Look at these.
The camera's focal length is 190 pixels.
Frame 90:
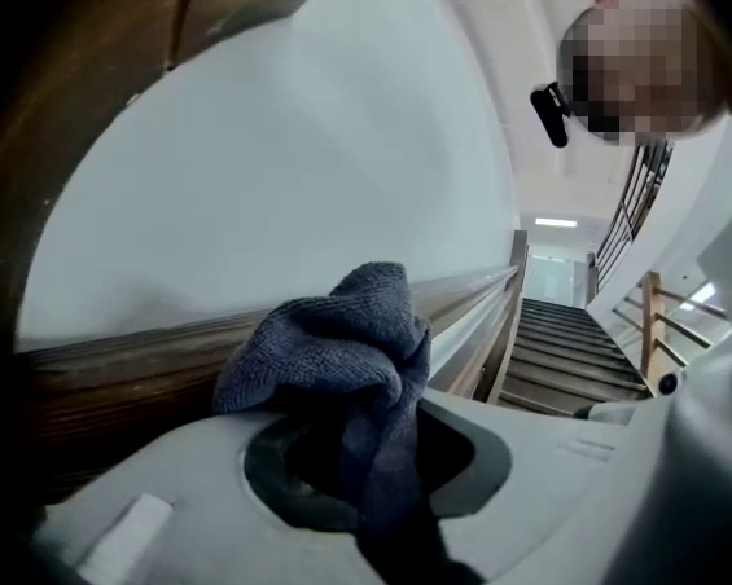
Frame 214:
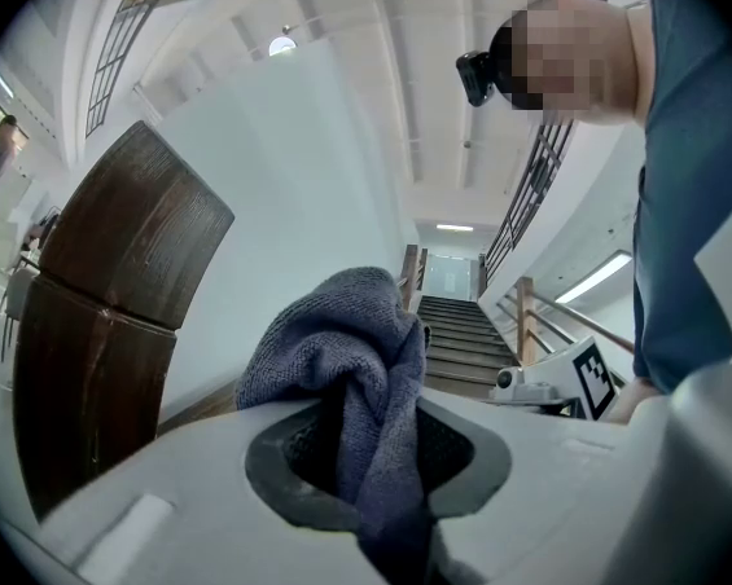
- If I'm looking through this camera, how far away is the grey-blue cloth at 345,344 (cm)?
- About 8.6 cm
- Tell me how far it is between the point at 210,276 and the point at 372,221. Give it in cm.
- About 96.9 cm
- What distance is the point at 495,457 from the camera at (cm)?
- About 3.9 cm
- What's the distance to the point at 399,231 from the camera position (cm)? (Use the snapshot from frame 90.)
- About 26.4 cm
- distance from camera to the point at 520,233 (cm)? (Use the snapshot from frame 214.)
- About 240.8 cm
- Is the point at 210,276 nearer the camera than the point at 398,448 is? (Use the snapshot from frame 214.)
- No
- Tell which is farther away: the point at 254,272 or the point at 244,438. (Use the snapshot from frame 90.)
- The point at 254,272
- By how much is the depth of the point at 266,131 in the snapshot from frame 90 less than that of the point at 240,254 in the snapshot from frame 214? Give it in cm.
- 25.9 cm
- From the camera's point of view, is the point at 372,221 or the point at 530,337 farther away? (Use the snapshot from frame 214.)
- The point at 530,337
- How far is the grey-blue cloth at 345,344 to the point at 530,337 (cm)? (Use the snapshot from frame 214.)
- About 243.8 cm
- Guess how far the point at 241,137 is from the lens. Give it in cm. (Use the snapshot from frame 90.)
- About 11.3 cm
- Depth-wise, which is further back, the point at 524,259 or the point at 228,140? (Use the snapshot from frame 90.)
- The point at 524,259
